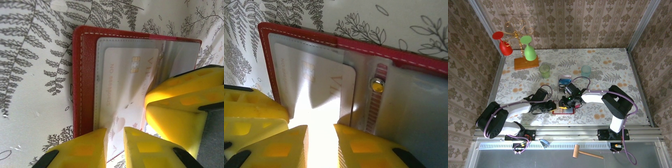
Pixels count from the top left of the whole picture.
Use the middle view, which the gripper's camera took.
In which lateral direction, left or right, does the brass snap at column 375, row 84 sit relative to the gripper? I'd say right.
